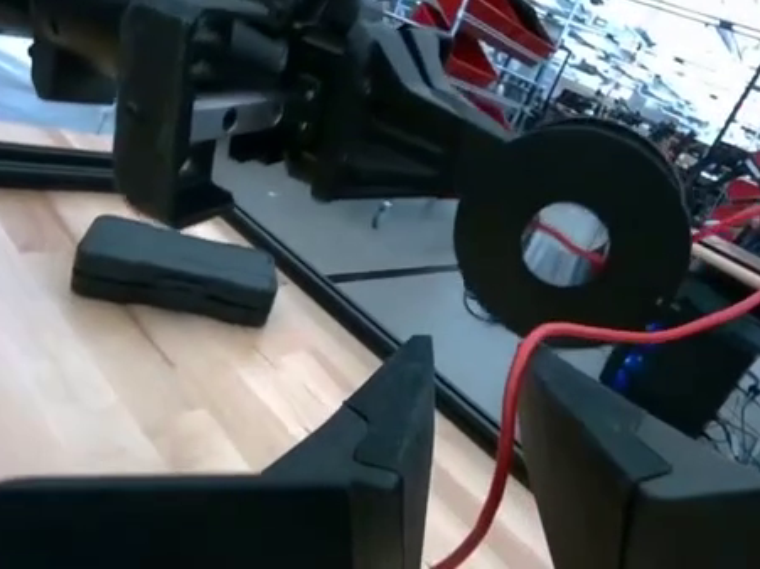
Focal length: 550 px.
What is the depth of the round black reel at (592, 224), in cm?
15.2
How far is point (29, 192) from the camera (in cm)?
53.5
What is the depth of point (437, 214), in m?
3.955
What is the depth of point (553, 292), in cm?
16.1
